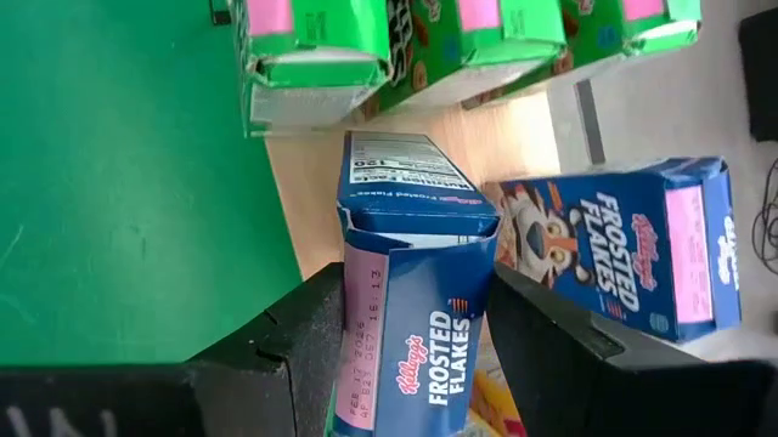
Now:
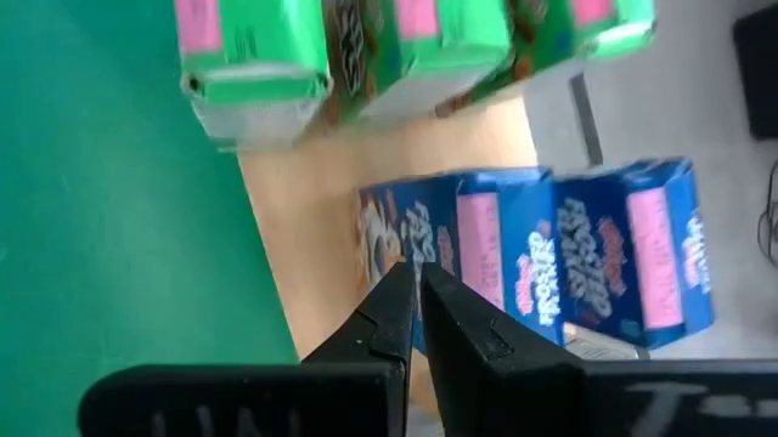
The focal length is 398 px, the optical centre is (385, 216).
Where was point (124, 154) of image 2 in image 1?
[142, 136]
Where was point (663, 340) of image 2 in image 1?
[692, 335]
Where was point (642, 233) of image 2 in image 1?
[678, 230]
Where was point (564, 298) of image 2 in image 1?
[590, 291]
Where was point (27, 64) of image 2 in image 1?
[45, 42]
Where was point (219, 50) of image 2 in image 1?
[290, 34]
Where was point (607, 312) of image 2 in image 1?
[635, 307]
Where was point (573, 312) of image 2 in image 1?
[599, 306]
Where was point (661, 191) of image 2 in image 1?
[699, 189]
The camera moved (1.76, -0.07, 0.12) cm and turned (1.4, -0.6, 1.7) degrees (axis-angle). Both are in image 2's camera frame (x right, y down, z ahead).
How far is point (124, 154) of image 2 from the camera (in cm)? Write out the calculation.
Match in image 1: (142, 136)
Lens distortion: small
Without the rotation = (142, 136) rotated by (-1.4, 0.6, -1.7) degrees = (147, 154)
Shift in x = 147 - 124 = 23 px
Pixels from centre = 147 - 385 = -238 px
Depth = (focal length * move right - pixels from centre * move ahead) / shift = (398 * 1.76 - (-238) * 0.12) / 23 = (700.48 - (-28.56)) / 23 = 729.04 / 23 = 31.7 cm
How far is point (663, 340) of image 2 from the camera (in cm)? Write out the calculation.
Match in image 1: (692, 335)
Lens distortion: small
Without the rotation = (692, 335) rotated by (-1.4, 0.6, -1.7) degrees = (705, 337)
Shift in x = 705 - 663 = 42 px
Pixels from centre = 705 - 385 = 320 px
Depth = (focal length * move right - pixels from centre * move ahead) / shift = (398 * 1.76 - 320 * 0.12) / 42 = (700.48 - 38.4) / 42 = 662.08 / 42 = 15.8 cm
